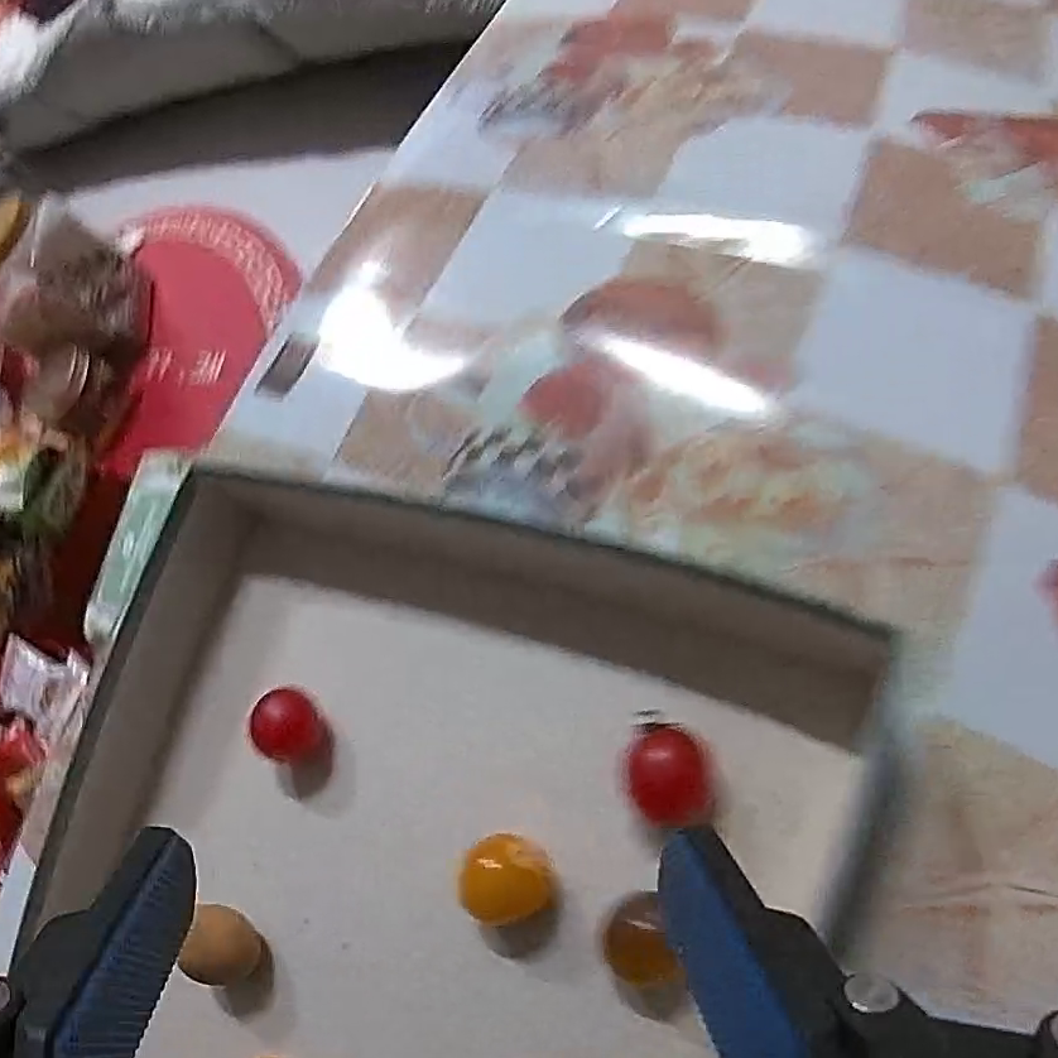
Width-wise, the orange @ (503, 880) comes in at 22 mm.
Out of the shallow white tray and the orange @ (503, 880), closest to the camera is the orange.
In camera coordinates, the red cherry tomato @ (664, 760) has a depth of 163 mm.
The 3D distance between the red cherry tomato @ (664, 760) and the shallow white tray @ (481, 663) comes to 62 mm.
